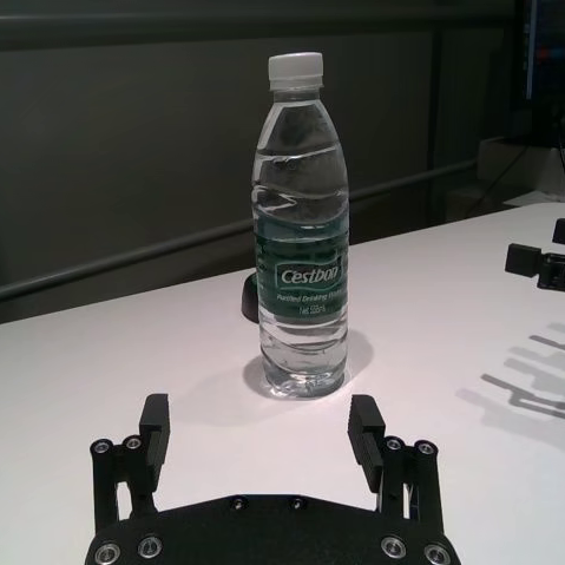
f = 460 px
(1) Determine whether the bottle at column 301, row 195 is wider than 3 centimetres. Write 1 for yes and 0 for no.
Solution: 1
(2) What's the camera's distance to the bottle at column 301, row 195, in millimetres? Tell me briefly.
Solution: The distance from the camera to the bottle at column 301, row 195 is 262 millimetres.
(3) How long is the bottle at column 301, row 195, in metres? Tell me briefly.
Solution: The object referred to as the bottle at column 301, row 195 is roughly 0.213 metres long.
